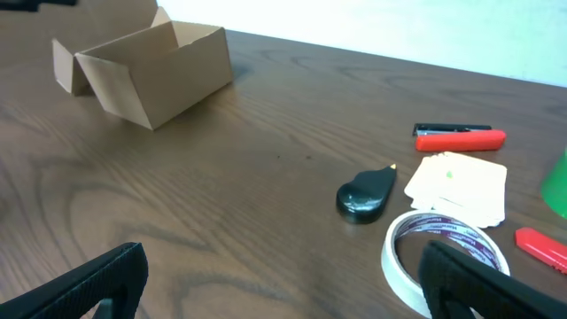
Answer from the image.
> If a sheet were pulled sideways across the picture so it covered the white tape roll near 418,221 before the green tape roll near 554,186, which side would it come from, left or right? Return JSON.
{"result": "left"}
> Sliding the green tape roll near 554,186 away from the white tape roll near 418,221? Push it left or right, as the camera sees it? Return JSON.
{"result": "right"}
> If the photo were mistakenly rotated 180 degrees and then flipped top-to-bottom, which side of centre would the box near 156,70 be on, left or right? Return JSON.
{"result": "right"}
